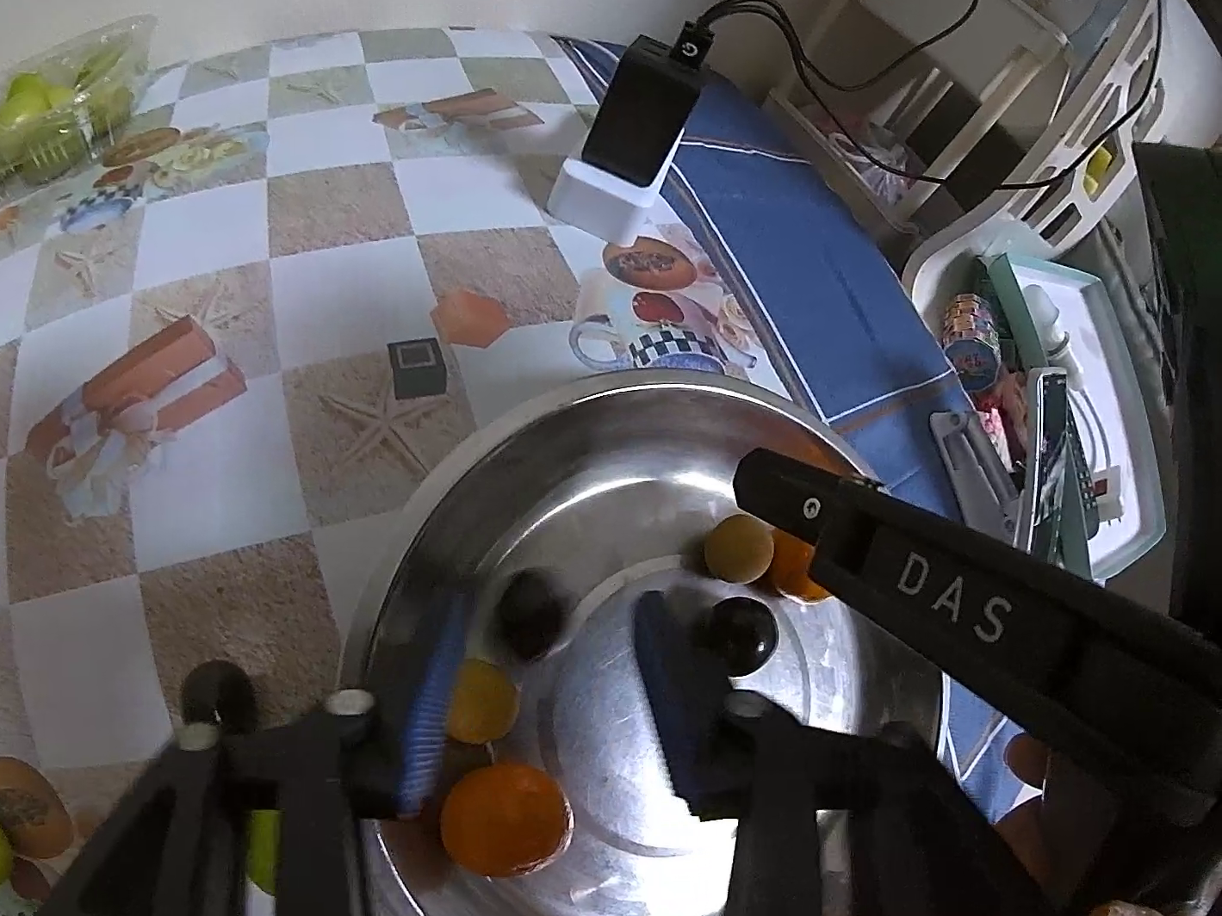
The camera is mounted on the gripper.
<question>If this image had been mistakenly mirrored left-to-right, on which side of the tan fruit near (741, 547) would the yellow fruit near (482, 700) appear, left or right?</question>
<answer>right</answer>
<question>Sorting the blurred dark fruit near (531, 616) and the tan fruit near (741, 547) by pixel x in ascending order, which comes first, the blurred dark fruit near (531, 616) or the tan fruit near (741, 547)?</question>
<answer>the blurred dark fruit</answer>
